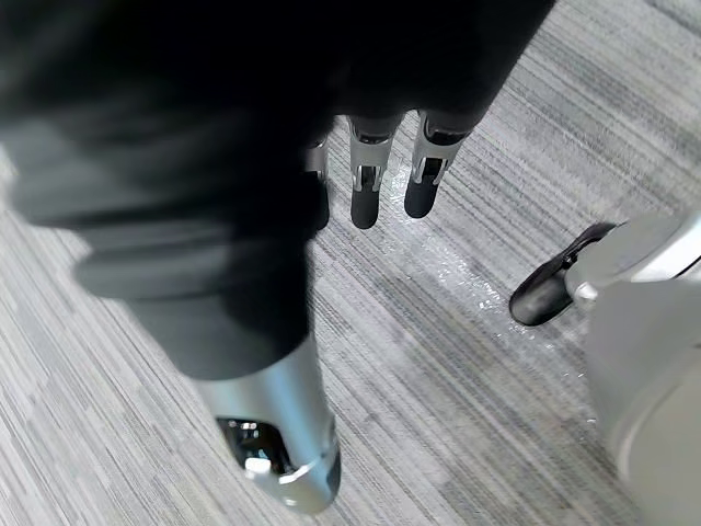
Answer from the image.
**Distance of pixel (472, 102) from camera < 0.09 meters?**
Yes.

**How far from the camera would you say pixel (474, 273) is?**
0.573 meters.

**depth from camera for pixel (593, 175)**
0.529 meters.

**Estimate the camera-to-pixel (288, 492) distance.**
0.072 meters.

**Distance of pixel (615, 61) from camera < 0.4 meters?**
No.

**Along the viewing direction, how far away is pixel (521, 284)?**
0.549 meters.

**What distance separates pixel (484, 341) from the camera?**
0.567 meters.

